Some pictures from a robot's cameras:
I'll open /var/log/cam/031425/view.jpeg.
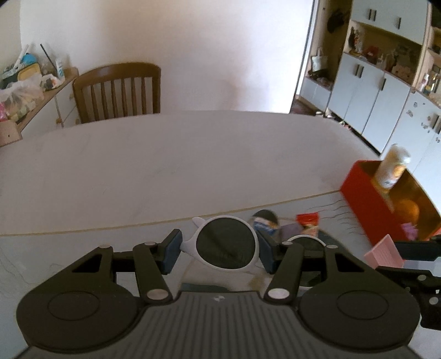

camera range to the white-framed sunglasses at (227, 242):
14 centimeters
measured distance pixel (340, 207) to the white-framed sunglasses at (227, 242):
25 centimeters
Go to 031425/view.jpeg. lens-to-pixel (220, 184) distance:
31 centimeters
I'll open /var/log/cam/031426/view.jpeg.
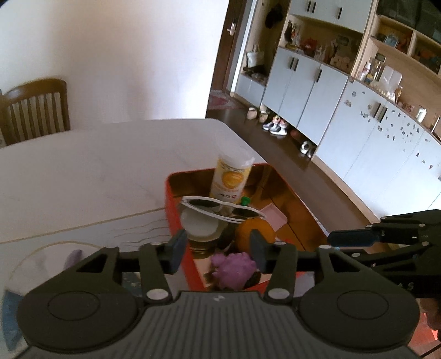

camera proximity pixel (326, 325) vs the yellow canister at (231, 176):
Pixel (326, 325)
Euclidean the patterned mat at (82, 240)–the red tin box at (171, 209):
15 centimeters
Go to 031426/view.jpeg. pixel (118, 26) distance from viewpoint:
70 centimeters
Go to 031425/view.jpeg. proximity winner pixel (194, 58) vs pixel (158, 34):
Pixel (158, 34)
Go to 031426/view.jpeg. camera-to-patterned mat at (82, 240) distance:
24 centimeters
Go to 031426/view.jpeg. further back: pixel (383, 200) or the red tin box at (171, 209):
Pixel (383, 200)
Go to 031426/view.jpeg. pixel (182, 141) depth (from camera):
46 centimeters
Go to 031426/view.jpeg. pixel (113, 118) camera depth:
104 centimeters
